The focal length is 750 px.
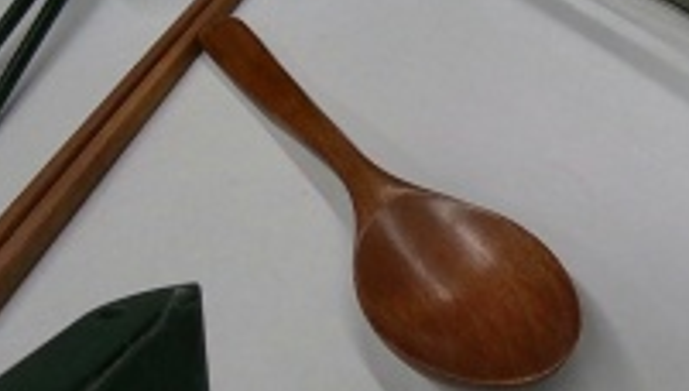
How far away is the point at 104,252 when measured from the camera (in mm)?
213

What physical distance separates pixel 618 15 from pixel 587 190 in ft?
0.26

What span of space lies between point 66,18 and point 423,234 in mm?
200

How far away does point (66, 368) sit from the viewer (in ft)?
0.23

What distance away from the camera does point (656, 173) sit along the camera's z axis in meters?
0.18

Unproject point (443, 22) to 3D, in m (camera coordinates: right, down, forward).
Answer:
(0.034, -0.058, 0.253)

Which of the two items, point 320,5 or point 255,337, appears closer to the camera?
point 255,337

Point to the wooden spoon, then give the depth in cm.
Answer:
(450, 269), 15.7 cm

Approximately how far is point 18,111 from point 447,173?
0.496 ft

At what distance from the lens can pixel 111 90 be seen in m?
0.26

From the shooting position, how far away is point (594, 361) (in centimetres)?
15.2

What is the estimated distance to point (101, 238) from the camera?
21.7 cm

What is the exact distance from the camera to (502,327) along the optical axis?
0.15 meters

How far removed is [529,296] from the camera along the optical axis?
14.9 centimetres

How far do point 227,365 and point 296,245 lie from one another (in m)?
0.04

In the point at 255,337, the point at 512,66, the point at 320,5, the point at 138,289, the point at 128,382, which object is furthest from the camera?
the point at 320,5

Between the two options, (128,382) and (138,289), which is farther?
(138,289)

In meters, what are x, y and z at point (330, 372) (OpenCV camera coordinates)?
(-0.003, 0.039, 0.168)
